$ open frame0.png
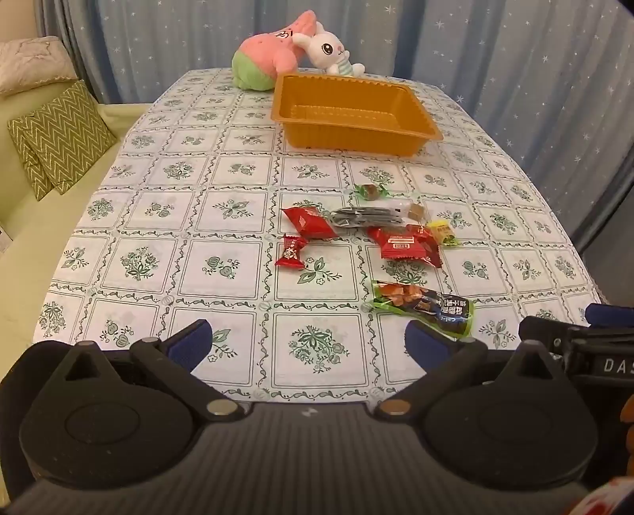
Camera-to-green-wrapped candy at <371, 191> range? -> 15.3 inches
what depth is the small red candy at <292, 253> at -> 12.1 inches
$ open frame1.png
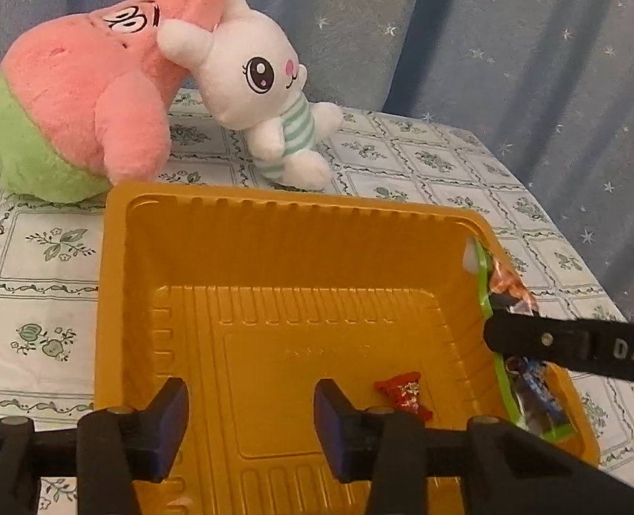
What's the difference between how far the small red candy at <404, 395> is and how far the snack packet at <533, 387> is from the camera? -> 3.4 inches
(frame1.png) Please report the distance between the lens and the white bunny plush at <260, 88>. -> 14.1 inches
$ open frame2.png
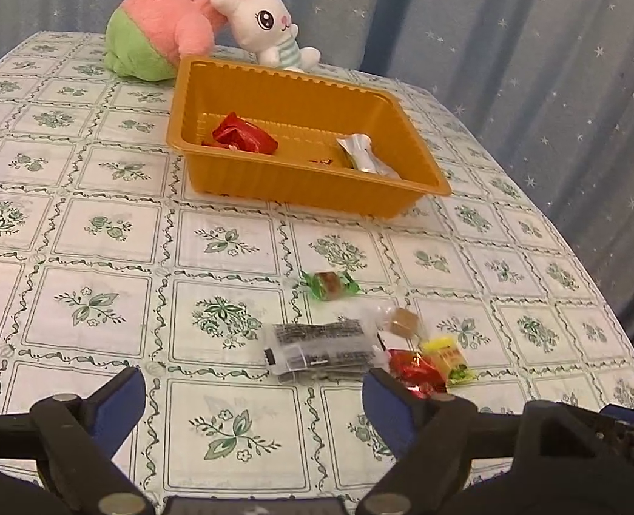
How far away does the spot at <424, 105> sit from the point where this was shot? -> 31.5 inches
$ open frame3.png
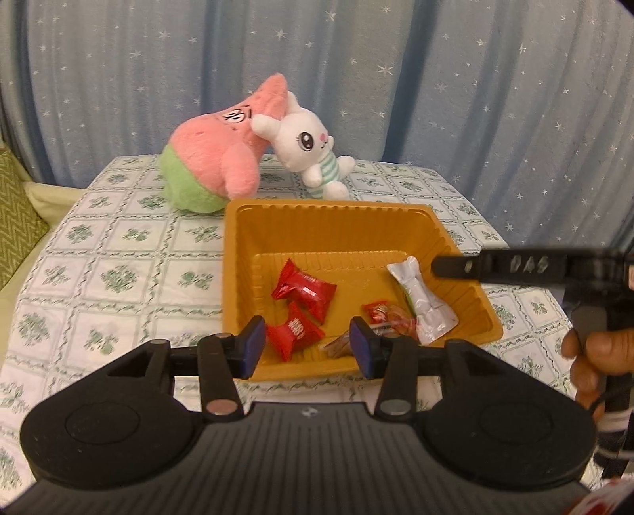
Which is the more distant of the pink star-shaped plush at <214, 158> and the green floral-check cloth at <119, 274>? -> the pink star-shaped plush
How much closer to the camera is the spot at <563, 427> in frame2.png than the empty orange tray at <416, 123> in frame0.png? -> 15.8 inches
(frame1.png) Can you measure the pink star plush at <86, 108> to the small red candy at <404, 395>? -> 10.9 inches
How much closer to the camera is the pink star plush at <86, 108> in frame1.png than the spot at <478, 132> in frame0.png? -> 11.8 inches
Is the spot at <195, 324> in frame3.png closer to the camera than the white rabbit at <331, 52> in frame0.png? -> yes
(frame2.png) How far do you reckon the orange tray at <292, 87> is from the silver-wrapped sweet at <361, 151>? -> 4.7 inches
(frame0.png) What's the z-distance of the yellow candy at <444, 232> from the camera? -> 13.9 inches
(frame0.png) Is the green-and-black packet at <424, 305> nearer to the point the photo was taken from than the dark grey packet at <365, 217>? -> yes
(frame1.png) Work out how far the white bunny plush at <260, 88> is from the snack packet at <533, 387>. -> 11.2 inches
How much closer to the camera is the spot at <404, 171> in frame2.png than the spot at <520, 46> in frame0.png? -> 4.2 inches
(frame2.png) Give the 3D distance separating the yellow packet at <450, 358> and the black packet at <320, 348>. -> 4.5 inches
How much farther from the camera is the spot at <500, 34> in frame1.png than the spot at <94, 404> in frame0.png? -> 23.0 inches
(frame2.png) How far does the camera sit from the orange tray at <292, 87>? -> 20.8 inches
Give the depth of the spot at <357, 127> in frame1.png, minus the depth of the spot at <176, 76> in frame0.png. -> -14.5 inches
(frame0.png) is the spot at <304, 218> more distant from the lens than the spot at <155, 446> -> yes
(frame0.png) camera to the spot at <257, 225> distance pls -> 13.8 inches
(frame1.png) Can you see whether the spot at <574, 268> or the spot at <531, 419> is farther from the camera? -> the spot at <574, 268>
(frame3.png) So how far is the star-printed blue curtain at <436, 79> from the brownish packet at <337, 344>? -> 26.5 inches
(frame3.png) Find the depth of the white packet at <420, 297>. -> 12.9 inches
